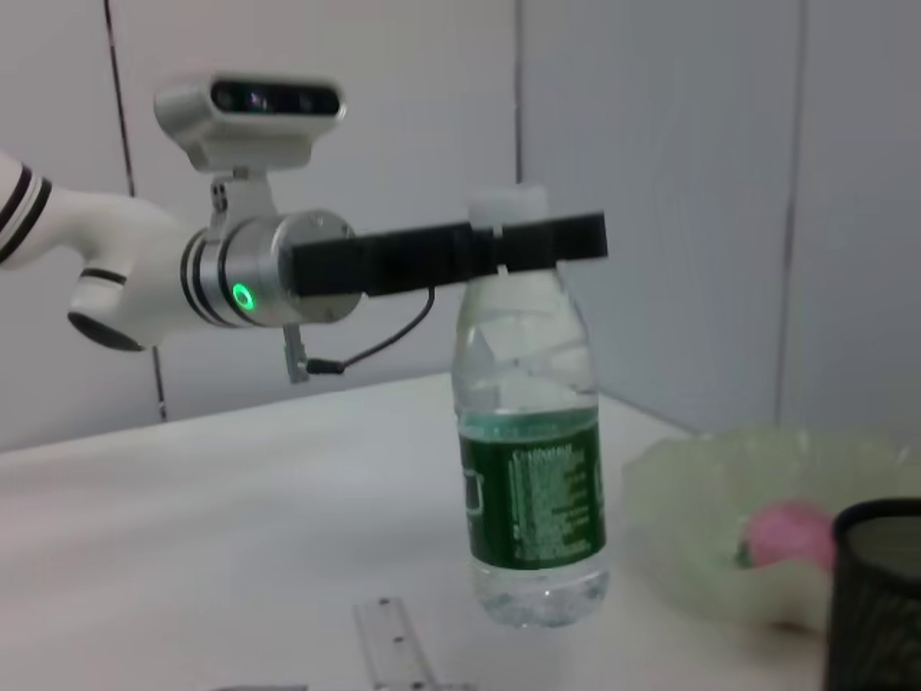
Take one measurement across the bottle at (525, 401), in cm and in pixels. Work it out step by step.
Actual span: about 14.9 cm
Edge pixels: (512, 273), (549, 627)
Apparent span = sqrt((549 - 512)^2 + (627 - 273)^2) = 356 px
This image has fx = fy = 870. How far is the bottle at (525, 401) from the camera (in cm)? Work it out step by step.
Depth = focal length * actual span / apparent span = 870 * 14.9 / 356 = 36.4 cm
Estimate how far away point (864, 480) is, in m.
0.577
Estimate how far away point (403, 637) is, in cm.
48.9
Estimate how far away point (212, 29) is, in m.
0.812
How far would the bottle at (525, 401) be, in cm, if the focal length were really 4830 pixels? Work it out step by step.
Depth = focal length * actual span / apparent span = 4830 * 14.9 / 356 = 202.2 cm
